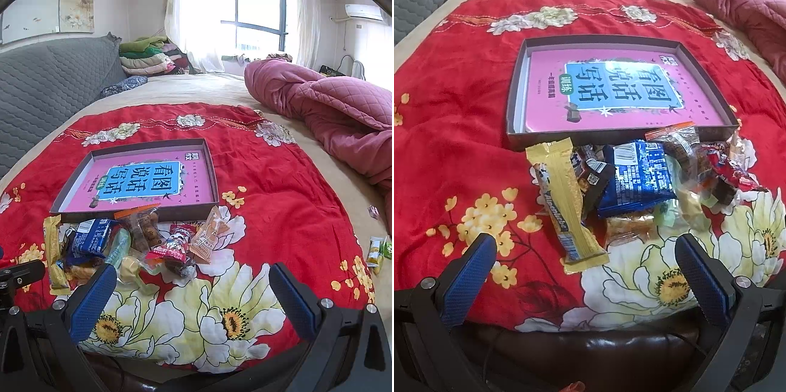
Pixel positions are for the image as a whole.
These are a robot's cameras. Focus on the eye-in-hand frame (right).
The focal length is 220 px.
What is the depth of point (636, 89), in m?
0.307
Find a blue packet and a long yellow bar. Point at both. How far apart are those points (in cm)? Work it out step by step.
Blue packet: pixel (635, 175), depth ≈ 18.7 cm
Long yellow bar: pixel (567, 203), depth ≈ 17.2 cm
Gap in the image plane ≈ 6.1 cm
Depth gap = 18.7 - 17.2 = 1.5 cm
Total distance = √(gap in the image plane² + depth gap²) = √(6.1² + 1.5²) = 6.3 cm
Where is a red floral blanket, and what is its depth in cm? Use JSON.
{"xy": [432, 129], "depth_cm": 24.2}
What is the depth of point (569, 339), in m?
0.188
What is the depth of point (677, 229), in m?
0.206
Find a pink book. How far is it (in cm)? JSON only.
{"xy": [621, 89], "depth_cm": 30.2}
